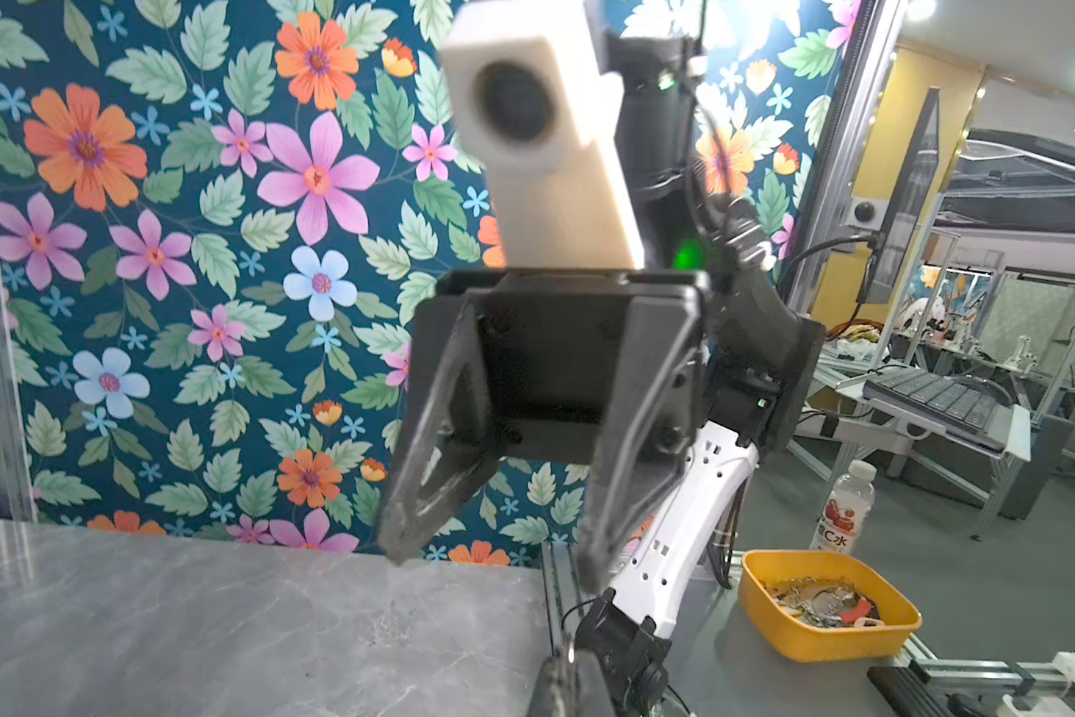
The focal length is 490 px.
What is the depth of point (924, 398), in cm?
59.7
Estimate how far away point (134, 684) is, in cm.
47.1
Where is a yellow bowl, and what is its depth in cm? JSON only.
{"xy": [804, 643], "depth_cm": 65.6}
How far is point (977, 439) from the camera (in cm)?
53.8
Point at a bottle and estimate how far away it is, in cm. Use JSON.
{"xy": [854, 493], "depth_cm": 86.1}
